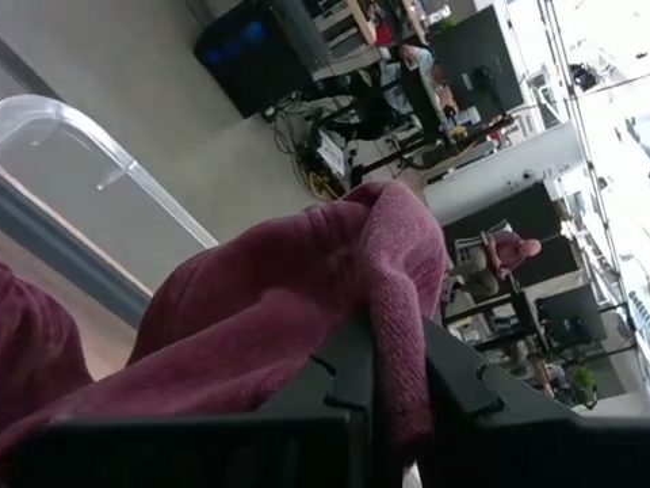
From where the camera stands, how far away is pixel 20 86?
1.424 m

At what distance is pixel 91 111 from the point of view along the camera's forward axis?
164.6 centimetres

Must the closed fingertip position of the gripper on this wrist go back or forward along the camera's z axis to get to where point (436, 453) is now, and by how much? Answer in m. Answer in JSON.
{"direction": "back", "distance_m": 0.034}

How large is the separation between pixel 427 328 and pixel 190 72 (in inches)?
100.76

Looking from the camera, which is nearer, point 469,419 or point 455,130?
point 469,419

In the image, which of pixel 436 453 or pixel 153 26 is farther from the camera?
pixel 153 26

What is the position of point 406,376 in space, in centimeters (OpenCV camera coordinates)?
(1.5, 2.3, 7.7)

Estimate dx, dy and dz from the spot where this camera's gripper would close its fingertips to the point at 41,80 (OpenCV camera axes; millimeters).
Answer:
(-953, -560, 1394)

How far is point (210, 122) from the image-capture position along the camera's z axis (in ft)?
7.738

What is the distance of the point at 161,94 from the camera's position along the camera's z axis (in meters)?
2.074

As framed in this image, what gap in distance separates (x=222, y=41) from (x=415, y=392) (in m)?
2.644

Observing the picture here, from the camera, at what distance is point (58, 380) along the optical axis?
27.6cm

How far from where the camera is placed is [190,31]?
8.289ft

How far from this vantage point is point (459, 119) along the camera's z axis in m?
3.090

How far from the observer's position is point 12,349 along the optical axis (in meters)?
0.244

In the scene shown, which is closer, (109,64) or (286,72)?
(109,64)

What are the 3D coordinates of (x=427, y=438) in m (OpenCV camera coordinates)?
(0.017, 0.033, 0.072)

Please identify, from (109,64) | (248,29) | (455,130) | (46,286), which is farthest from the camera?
(455,130)

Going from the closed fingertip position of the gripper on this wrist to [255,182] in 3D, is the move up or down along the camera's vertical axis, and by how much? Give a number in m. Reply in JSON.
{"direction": "up", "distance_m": 0.372}

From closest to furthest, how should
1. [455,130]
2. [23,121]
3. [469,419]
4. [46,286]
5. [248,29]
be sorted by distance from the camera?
1. [469,419]
2. [23,121]
3. [46,286]
4. [248,29]
5. [455,130]

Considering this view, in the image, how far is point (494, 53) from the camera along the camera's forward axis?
2.905 m

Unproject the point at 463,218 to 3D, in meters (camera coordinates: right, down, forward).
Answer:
(1.620, -0.291, 5.020)

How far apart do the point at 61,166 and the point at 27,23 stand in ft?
5.722

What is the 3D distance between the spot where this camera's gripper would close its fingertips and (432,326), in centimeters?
1.9

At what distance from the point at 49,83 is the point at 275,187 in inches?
54.49

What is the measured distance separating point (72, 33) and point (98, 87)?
21.8cm

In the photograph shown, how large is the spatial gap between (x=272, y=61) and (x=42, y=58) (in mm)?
1197
